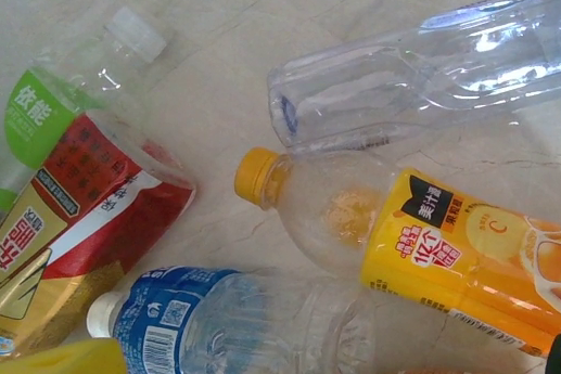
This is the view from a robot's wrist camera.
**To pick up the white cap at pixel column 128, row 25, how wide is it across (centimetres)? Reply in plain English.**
Probably around 1.8cm.

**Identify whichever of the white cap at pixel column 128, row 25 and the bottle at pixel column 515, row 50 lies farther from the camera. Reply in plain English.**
The white cap is further away.

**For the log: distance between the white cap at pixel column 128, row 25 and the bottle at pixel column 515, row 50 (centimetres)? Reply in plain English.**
approx 21.6cm

